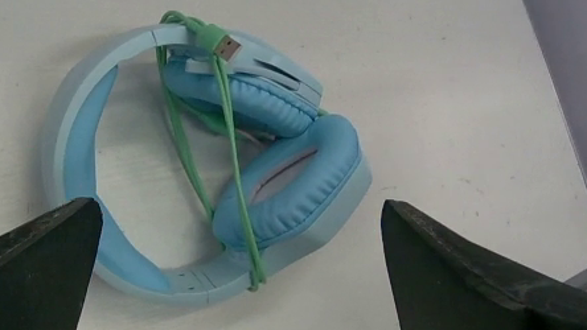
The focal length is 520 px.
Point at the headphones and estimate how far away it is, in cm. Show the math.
Pixel: (269, 95)
Edges: (112, 39), (276, 272)
Apparent size = √((276 - 112)² + (272 - 39)²) = 285 px
Physical size ≈ 17.5 cm
Distance from the camera = focal length · physical size / apparent size = 520 · 17.5 / 285 = 31.9 cm
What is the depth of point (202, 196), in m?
0.38
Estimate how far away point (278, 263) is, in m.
0.33
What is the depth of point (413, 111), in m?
0.52
